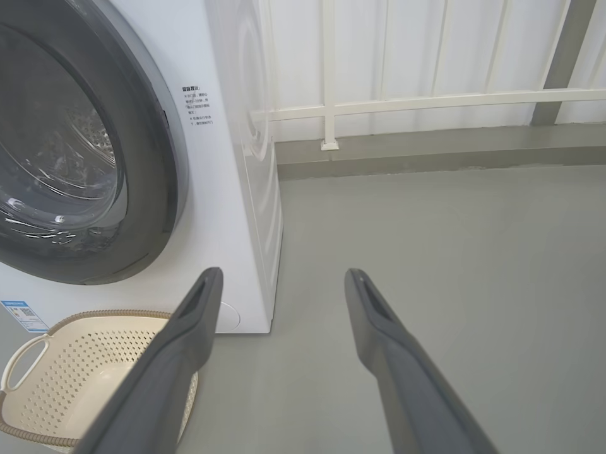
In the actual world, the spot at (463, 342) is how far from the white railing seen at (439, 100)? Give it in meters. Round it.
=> Straight line: 0.98 m.
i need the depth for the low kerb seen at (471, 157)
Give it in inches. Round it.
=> Around 49 in.
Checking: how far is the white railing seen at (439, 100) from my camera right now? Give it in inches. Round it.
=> It's about 50 in away.
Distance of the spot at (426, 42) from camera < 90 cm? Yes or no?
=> No.
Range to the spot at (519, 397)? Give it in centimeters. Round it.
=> The depth is 53 cm.
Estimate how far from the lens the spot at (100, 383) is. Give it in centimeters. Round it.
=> The spot at (100, 383) sits about 59 cm away.
